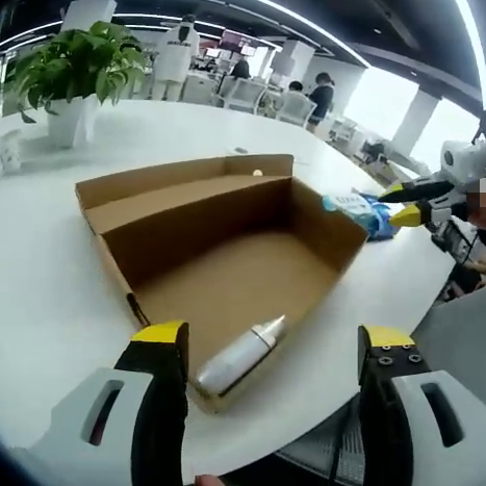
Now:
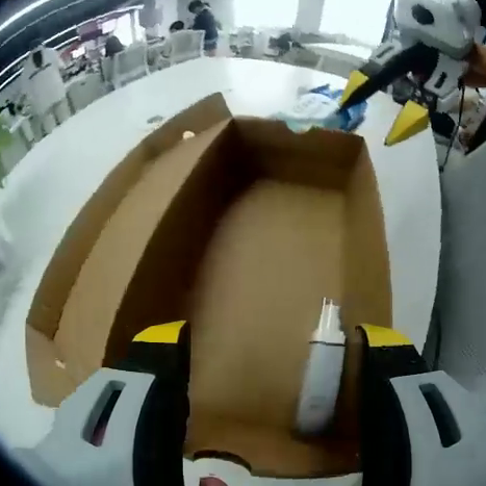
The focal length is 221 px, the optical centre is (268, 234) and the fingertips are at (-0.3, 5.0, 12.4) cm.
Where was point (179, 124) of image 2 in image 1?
[255, 162]
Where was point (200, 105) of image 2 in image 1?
[275, 157]
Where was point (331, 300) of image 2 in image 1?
[282, 319]
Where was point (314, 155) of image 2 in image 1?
[330, 234]
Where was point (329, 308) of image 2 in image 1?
[277, 321]
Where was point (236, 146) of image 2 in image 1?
[284, 198]
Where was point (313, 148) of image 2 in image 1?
[331, 224]
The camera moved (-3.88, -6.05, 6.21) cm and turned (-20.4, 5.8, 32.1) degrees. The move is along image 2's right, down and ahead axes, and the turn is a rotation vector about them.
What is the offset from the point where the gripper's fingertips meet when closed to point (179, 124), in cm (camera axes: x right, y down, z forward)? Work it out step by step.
Same point in image 1: (255, 162)
Lens distortion: too large to triangulate
Depth by eye ≈ 24.7 cm
Right of the camera ≈ -11.7 cm
Down from the camera ≈ -14.4 cm
Offset = (right, down, depth) − fingertips = (-11.7, -14.4, 24.7) − (-0.3, 5.0, 12.4) = (-11.4, -19.4, 12.3) cm
If I closed now, would that point be between the fingertips? no
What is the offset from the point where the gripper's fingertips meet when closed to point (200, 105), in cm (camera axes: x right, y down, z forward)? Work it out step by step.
Same point in image 1: (275, 157)
Lens distortion: too large to triangulate
Depth by eye ≈ 22.4 cm
Right of the camera ≈ -8.2 cm
Down from the camera ≈ -15.5 cm
Offset = (right, down, depth) − fingertips = (-8.2, -15.5, 22.4) − (-0.3, 5.0, 12.4) = (-7.9, -20.5, 10.0) cm
If I closed now, would that point be between the fingertips? no
